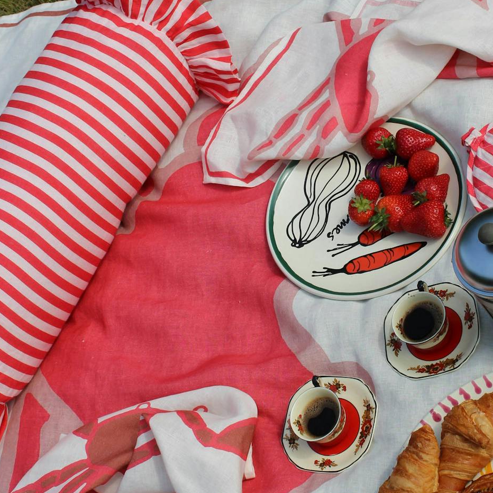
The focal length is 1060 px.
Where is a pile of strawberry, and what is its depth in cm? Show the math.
Location: (395, 180)
Edge pixels: (398, 130), (409, 232)
Span in the image = √((409 - 398)² + (232 - 130)²) = 103 px
Physical span ≈ 12.1 cm
Distance = focal length × physical span / span in the image = 1060 × 12.1 / 103 = 124.5 cm
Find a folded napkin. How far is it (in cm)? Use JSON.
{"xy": [360, 63], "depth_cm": 131.6}
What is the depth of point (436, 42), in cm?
127.8
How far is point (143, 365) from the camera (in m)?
1.288
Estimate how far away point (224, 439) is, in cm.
115.5
